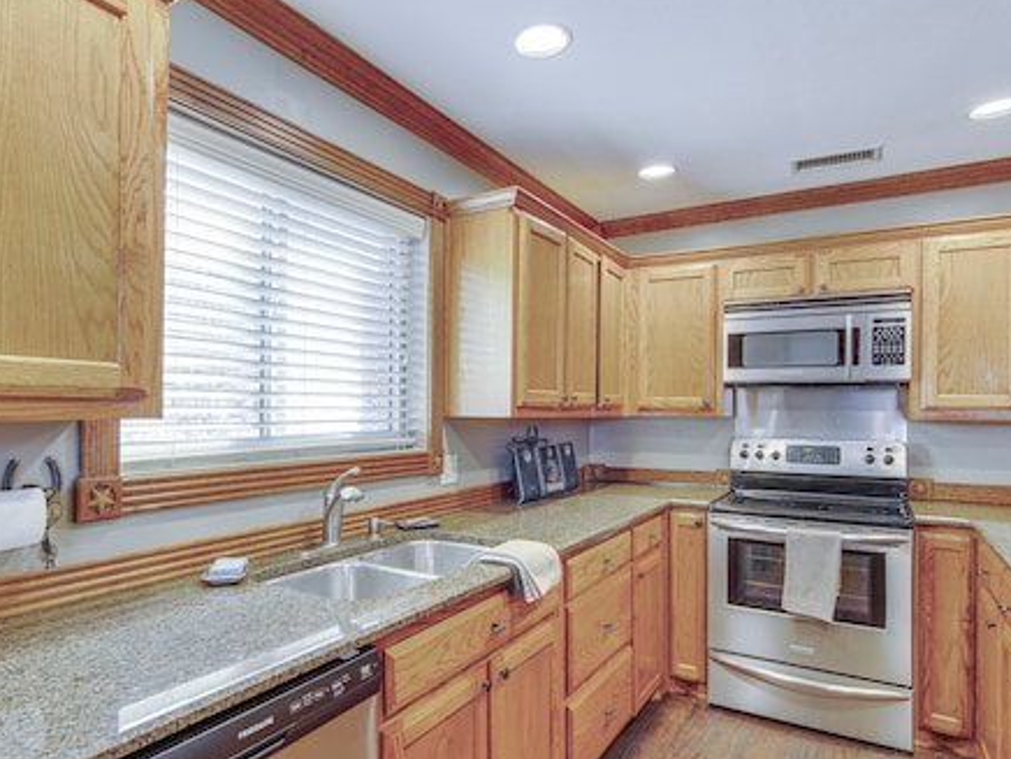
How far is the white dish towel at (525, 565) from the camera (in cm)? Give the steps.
Endpoints: (486, 547), (542, 598)
Real size ≈ 22.0 cm
Apparent size = √((542 - 486)² + (598 - 547)²) = 76 px
Focal length ≈ 660 px
Distance from the camera = focal length × real size / apparent size = 660 × 22.0 / 76 = 191.1 cm
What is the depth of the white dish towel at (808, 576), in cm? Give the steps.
Endpoints: (815, 530), (810, 619)
Real size ≈ 36.8 cm
Apparent size = √((815 - 810)² + (619 - 530)²) = 89 px
Distance from the camera = focal length × real size / apparent size = 660 × 36.8 / 89 = 272.9 cm
